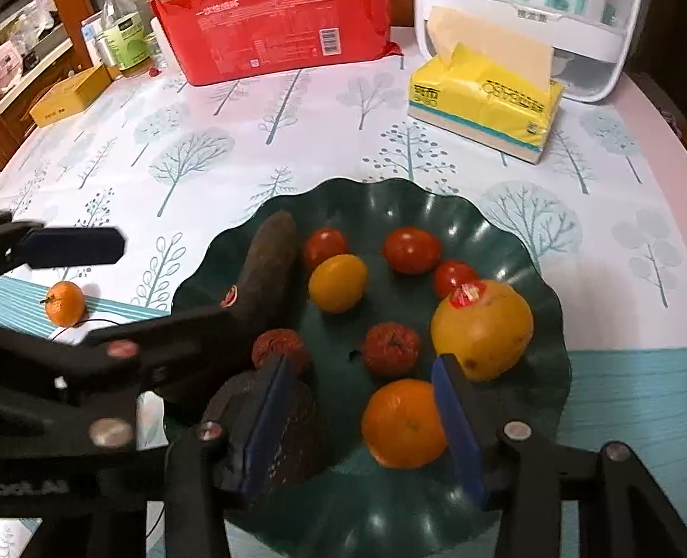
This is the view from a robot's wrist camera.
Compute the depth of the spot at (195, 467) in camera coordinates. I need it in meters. The z-distance from the camera to the spot at (195, 467) is 0.064 m.
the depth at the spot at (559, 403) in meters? The distance from the camera to the spot at (559, 403) is 0.155 m.
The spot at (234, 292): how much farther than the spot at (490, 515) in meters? The additional distance from the camera to the spot at (234, 292), beyond the spot at (490, 515), is 0.065 m.
